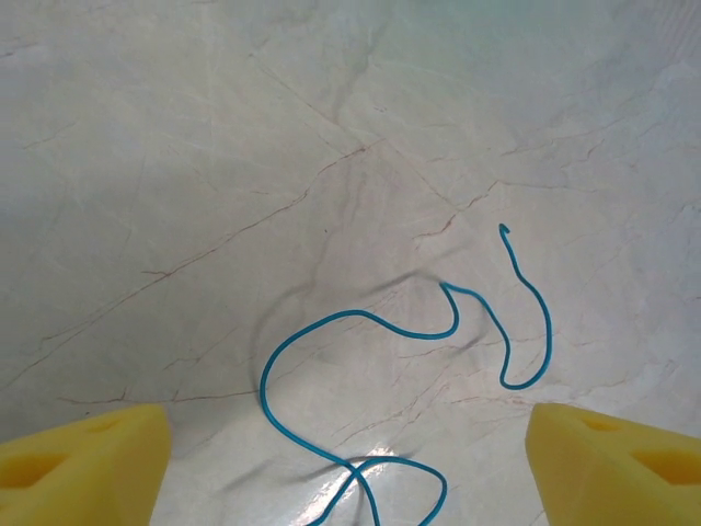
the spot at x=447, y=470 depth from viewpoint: 178 millimetres
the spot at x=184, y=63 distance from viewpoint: 154 millimetres
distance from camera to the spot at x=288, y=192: 165 millimetres
